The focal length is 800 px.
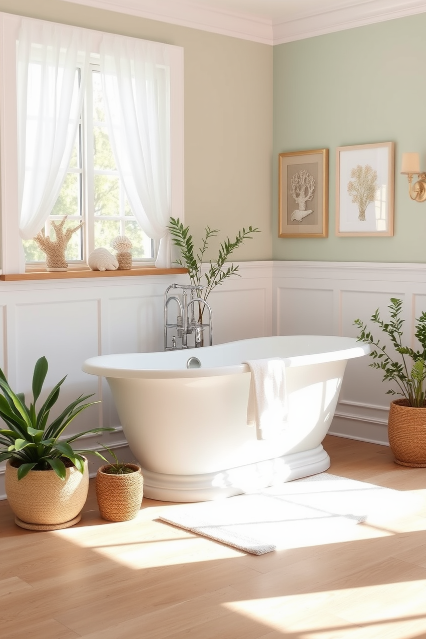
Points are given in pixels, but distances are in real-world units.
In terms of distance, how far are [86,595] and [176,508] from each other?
3.16ft

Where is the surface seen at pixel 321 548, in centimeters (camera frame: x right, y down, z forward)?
(44, 94, 329)

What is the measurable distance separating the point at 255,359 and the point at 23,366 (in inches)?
54.6

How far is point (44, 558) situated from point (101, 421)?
53.0 inches

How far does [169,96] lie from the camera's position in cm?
471

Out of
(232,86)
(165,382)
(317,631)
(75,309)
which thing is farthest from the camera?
(232,86)

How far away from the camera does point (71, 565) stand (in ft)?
10.3

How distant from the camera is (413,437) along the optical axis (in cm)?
444

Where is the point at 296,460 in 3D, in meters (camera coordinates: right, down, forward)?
(0.44, 0.75, 4.28)

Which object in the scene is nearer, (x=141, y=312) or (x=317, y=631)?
(x=317, y=631)

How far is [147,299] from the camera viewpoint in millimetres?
4706

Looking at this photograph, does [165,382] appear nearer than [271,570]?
No

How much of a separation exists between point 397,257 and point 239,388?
1592 mm

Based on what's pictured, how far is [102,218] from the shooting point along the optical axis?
4575 millimetres

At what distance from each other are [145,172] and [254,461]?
1762 mm

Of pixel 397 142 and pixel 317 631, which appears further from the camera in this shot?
pixel 397 142

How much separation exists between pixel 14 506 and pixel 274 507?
119 cm

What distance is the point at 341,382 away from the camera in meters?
4.41

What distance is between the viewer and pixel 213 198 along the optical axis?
5072 millimetres

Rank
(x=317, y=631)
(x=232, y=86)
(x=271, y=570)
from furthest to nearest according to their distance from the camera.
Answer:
(x=232, y=86)
(x=271, y=570)
(x=317, y=631)

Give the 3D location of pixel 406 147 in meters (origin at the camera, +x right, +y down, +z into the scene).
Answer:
(1.15, -1.02, 4.75)

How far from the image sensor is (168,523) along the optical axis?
11.7 ft

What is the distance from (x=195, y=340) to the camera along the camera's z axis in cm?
460
